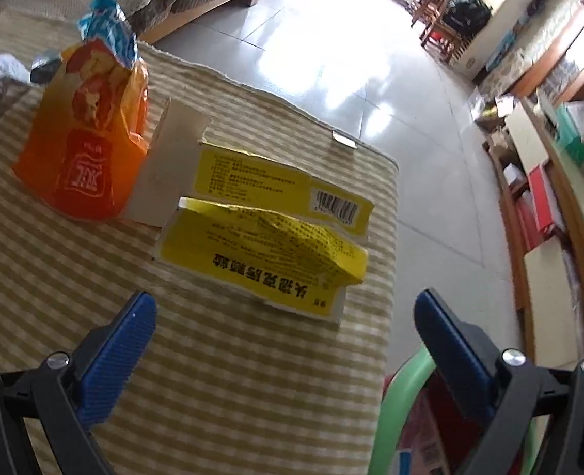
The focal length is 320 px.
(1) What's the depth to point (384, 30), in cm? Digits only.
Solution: 203.7
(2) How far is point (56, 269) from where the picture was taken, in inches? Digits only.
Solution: 5.6
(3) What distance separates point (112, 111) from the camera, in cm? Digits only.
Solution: 14.5
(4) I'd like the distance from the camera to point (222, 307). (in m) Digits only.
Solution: 0.174
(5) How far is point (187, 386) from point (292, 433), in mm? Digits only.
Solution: 61
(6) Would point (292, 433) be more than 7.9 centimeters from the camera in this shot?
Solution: yes
